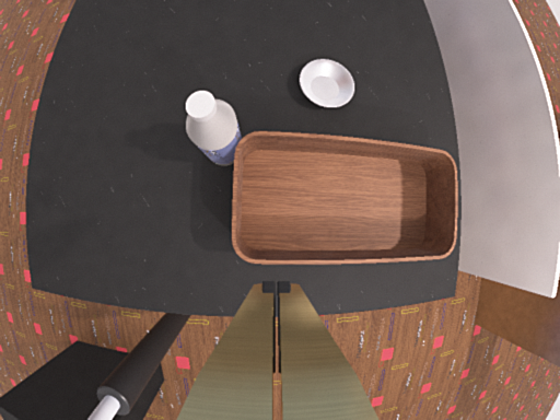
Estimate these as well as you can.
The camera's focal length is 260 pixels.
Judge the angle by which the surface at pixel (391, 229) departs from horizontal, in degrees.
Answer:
About 0°.
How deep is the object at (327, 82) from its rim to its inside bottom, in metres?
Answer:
About 0.022 metres.
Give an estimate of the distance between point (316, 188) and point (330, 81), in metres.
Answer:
About 0.204 metres.
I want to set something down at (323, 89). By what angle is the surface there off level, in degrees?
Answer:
About 0°.
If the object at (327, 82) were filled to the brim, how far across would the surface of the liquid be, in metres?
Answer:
About 0.094 metres.
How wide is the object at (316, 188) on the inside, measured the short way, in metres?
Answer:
About 0.164 metres.
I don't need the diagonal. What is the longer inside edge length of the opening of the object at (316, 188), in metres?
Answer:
About 0.343 metres.
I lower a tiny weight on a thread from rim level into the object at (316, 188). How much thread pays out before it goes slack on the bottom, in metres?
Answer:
About 0.087 metres.
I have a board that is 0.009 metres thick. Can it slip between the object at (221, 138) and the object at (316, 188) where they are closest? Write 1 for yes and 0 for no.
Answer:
0
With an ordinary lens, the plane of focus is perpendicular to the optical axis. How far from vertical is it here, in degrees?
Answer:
About 86°.
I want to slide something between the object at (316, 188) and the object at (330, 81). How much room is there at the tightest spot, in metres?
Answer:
About 0.072 metres.
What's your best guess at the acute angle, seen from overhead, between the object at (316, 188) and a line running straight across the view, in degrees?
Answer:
About 2°.
